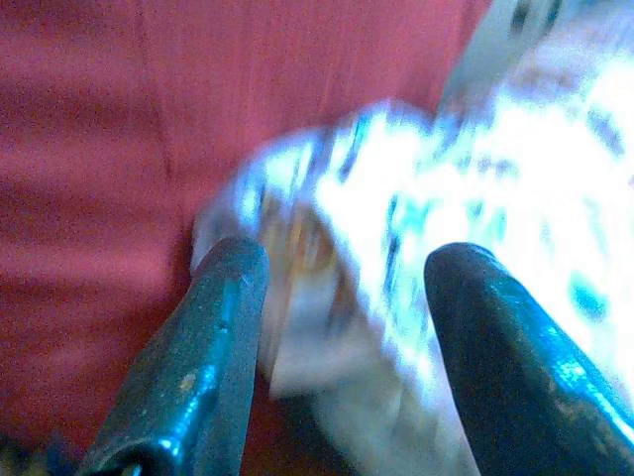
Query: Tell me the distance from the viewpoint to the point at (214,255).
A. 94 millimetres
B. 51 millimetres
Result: A
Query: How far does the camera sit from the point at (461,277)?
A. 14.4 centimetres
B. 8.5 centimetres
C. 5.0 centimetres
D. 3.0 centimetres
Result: B
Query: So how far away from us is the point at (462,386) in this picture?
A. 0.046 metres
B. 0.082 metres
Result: B
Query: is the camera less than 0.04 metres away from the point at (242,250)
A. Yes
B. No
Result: B
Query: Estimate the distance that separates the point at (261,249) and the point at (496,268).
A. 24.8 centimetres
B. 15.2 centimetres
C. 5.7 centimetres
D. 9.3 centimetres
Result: C
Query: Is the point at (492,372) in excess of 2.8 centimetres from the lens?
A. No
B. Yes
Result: B
